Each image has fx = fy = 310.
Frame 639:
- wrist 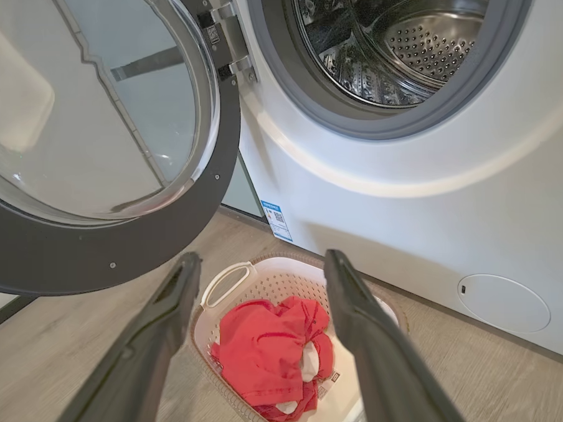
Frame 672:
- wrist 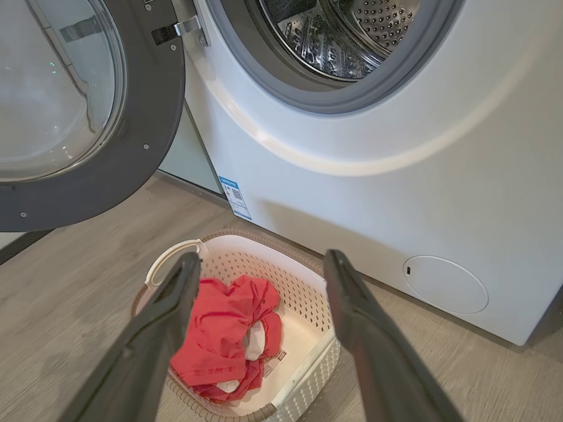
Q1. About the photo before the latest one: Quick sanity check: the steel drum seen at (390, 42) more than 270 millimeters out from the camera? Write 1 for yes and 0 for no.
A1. 1

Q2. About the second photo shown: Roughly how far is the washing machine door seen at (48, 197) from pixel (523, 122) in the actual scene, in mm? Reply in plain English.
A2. I get 567 millimeters.

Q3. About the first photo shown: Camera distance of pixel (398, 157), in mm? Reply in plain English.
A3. Close to 421 millimeters.

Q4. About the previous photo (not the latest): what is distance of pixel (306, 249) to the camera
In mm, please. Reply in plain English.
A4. Depth: 732 millimeters.

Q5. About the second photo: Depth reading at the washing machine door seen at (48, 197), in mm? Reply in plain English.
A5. Its depth is about 424 millimeters.

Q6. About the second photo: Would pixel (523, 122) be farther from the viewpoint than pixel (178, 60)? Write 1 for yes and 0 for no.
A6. 0

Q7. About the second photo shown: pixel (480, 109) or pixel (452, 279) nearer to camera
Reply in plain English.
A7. Going with pixel (480, 109).

